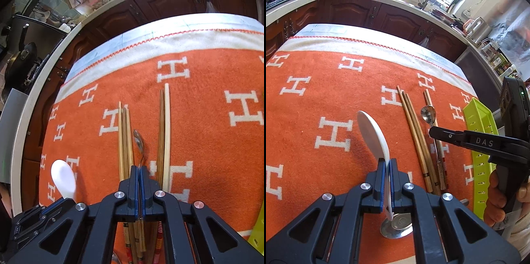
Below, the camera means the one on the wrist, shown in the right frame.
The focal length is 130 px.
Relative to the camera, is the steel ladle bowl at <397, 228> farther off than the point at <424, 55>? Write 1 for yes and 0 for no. 0
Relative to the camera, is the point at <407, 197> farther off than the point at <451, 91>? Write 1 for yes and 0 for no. 0
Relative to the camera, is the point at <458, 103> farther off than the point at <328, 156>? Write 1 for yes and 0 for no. 1
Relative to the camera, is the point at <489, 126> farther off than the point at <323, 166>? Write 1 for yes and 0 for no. 1
